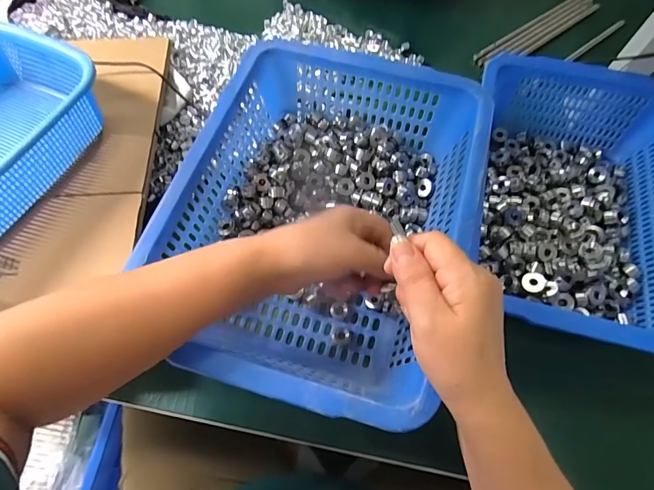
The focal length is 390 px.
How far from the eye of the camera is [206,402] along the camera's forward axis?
38.8 cm

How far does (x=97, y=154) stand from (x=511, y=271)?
46.0cm

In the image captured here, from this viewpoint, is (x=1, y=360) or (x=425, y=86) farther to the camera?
(x=425, y=86)

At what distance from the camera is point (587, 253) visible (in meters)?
0.398

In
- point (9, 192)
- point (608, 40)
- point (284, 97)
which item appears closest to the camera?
point (9, 192)

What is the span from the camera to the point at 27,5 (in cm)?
59.5

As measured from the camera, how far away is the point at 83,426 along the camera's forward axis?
706mm

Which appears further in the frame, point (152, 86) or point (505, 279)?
point (152, 86)

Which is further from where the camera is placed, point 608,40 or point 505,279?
point 608,40

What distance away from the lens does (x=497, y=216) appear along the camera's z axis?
434mm

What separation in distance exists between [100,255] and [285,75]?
0.283m

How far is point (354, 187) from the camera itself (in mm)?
439

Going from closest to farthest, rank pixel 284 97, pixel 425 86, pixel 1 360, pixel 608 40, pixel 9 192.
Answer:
pixel 1 360 → pixel 9 192 → pixel 425 86 → pixel 284 97 → pixel 608 40

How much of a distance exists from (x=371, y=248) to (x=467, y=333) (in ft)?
0.320

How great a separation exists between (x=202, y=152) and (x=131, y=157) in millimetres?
106

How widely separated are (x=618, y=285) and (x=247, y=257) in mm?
375

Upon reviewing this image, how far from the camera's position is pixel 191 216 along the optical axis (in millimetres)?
384

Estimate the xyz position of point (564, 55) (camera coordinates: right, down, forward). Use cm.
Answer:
(36.2, -28.9, 60.0)

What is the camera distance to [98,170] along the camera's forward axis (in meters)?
0.425

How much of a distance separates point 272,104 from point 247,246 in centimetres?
25.4

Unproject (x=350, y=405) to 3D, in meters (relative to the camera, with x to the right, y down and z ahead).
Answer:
(0.017, 0.116, 0.285)

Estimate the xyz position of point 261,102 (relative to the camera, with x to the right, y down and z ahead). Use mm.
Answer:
(-76, -166, 453)

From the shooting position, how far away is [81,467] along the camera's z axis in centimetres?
65.7
